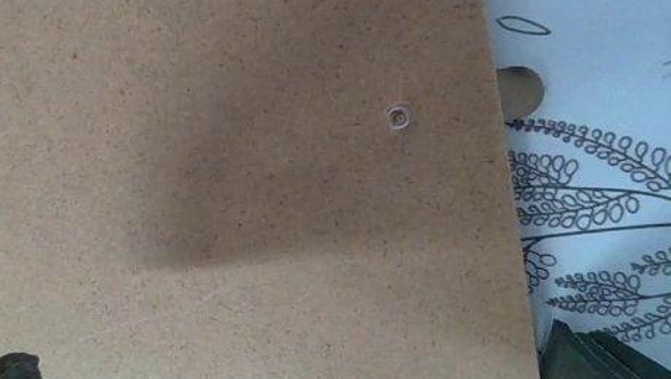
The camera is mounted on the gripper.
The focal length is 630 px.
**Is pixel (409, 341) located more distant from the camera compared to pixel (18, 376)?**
yes

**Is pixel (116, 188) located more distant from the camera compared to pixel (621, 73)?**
yes

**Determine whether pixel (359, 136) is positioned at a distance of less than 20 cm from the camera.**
yes

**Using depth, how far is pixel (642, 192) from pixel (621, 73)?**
1.7 cm

